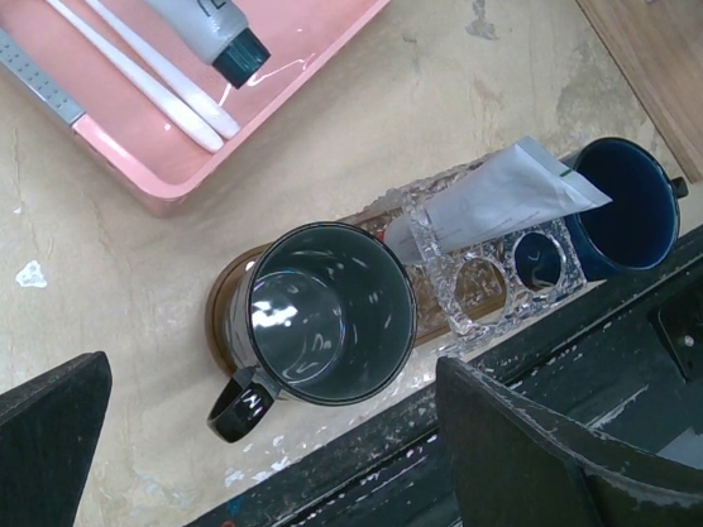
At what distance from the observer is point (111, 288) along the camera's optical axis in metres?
0.33

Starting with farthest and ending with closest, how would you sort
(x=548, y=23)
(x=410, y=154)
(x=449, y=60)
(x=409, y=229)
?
(x=548, y=23) → (x=449, y=60) → (x=410, y=154) → (x=409, y=229)

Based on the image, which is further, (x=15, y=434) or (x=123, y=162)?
(x=123, y=162)

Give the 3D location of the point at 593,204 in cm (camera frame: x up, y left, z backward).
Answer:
(2.6, -10.6, -25.3)

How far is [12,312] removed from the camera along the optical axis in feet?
1.01

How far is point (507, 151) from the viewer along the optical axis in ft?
0.81

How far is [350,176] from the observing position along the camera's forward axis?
1.368 ft

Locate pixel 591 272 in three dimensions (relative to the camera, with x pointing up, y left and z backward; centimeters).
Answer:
(-0.6, -15.0, -36.1)

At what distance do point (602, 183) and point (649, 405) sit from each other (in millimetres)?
205

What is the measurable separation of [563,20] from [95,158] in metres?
0.44

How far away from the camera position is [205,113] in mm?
368

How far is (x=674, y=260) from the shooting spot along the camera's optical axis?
0.54 meters

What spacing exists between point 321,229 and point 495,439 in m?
0.18

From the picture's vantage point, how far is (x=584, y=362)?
1.535 ft

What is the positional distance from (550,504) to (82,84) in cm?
36.6

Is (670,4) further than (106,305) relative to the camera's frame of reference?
Yes

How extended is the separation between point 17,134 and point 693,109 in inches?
23.61

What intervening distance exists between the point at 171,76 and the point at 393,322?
226mm

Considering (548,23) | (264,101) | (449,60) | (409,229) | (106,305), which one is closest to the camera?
(409,229)

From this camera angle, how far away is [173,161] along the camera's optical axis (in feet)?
1.18

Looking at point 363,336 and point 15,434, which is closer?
point 15,434

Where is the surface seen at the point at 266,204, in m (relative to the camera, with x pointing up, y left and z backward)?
(0.042, 0.062, -0.385)

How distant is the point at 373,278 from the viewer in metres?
0.30
